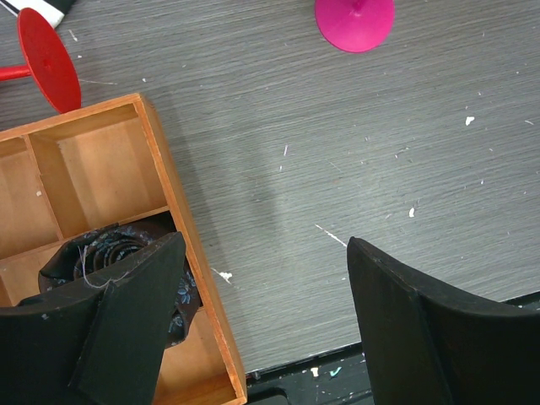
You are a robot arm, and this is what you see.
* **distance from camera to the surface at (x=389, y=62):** 30.7 centimetres.
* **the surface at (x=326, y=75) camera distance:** 30.1 centimetres.
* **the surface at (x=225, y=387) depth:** 28.6 centimetres.
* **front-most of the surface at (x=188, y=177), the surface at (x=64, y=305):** The surface at (x=64, y=305).
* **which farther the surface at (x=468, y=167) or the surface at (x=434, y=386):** The surface at (x=468, y=167).
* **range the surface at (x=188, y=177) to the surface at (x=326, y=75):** 15.7 centimetres.
